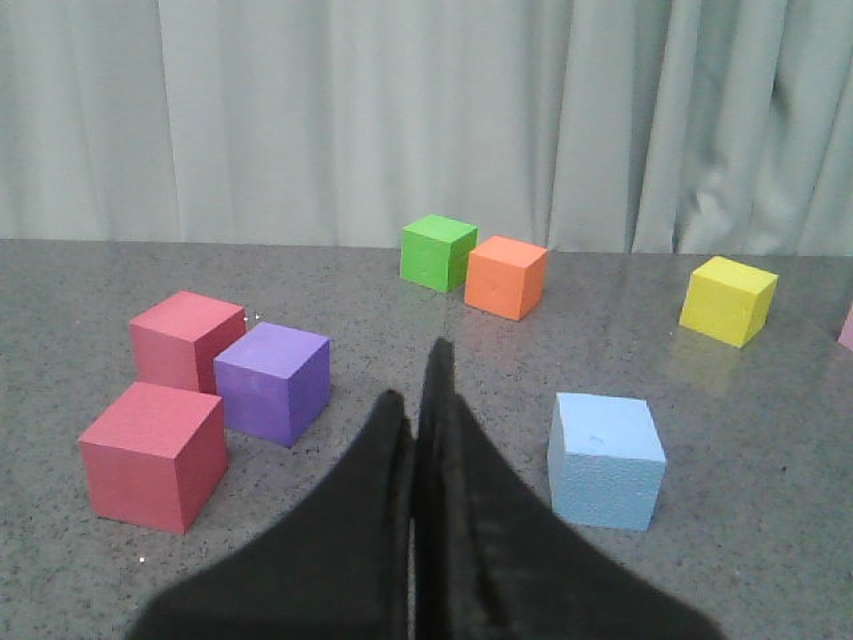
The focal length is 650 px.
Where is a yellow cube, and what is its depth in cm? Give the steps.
Position in the image: (729, 294)
Edge pixels: (689, 288), (767, 314)
Apparent size = √((767 − 689)² + (314 − 288)²) = 82 px
Actual size ≈ 7.9 cm
Depth = focal length × actual size ÷ apparent size = 650 × 7.9 ÷ 82 = 62.6 cm
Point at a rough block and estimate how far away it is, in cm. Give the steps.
Position in the image: (155, 454)
Edge pixels: (79, 442), (225, 470)
Apparent size = √((225 − 79)² + (470 − 442)²) = 149 px
Actual size ≈ 9.2 cm
Depth = focal length × actual size ÷ apparent size = 650 × 9.2 ÷ 149 = 40.1 cm
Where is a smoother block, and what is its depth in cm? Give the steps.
Position in the image: (508, 267)
Edge pixels: (469, 268), (543, 286)
Apparent size = √((543 − 469)² + (286 − 268)²) = 76 px
Actual size ≈ 8.1 cm
Depth = focal length × actual size ÷ apparent size = 650 × 8.1 ÷ 76 = 69.3 cm
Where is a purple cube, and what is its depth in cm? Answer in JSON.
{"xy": [273, 379], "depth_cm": 44.7}
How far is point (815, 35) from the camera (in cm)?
73.1
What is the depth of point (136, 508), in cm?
39.6
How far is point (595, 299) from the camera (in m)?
0.708
